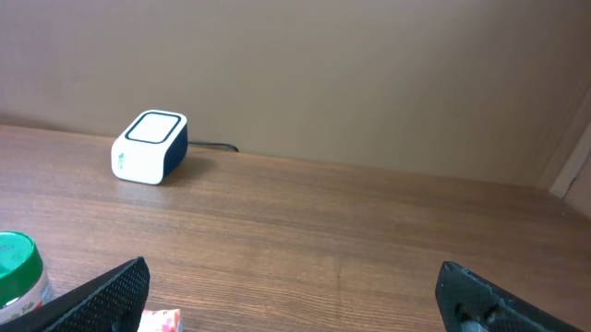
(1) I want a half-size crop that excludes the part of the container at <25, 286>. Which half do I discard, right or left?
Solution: Left
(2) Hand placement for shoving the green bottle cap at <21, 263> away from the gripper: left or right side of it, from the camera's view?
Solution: Right
